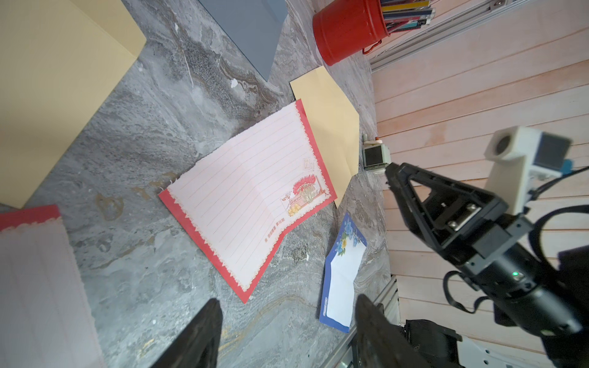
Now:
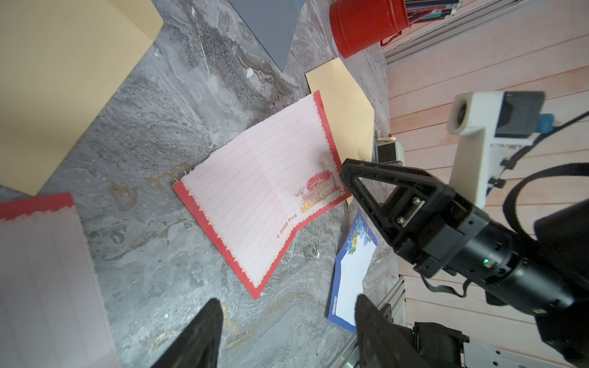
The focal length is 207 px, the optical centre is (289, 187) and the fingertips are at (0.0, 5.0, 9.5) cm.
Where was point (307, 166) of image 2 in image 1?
[292, 171]
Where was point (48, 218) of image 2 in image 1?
[34, 229]
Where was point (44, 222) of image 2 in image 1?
[30, 234]
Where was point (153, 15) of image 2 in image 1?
[136, 33]
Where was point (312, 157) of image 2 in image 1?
[297, 162]
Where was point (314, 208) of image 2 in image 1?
[301, 212]
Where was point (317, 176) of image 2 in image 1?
[303, 180]
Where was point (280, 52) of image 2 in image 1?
[264, 62]
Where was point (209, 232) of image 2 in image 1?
[196, 239]
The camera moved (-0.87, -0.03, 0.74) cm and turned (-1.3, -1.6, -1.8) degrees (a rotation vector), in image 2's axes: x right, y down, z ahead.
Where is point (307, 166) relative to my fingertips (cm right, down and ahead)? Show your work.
In image 1: (292, 171)
Lens distortion: small
With the camera's turn undone = (292, 171) rotated by (1.3, 1.6, 1.8) degrees = (298, 166)
Shift in x = 298 - 307 = -9 px, too small to triangulate
Depth by eye ~ 25.6 cm
Right of the camera ~ 2.2 cm
Down from the camera ~ -2.4 cm
From the fingertips = (right, down, depth) - fingertips = (2.2, -2.4, 25.6) - (0.0, 5.0, 9.5) = (2.2, -7.4, 16.1) cm
Would closing now pinch that exact spot? no
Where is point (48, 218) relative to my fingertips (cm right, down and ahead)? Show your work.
In image 1: (34, 229)
Lens distortion: small
With the camera's turn undone = (34, 229) rotated by (1.3, 1.6, 1.8) degrees = (48, 215)
Shift in y = 215 - 218 = -3 px, too small to triangulate
Depth by eye ~ 9.8 cm
Right of the camera ~ -11.4 cm
Down from the camera ~ 1.3 cm
From the fingertips = (right, down, depth) - fingertips = (-11.4, 1.3, 9.8) - (0.0, 5.0, 9.5) = (-11.4, -3.7, 0.3) cm
Would closing now pinch that exact spot? no
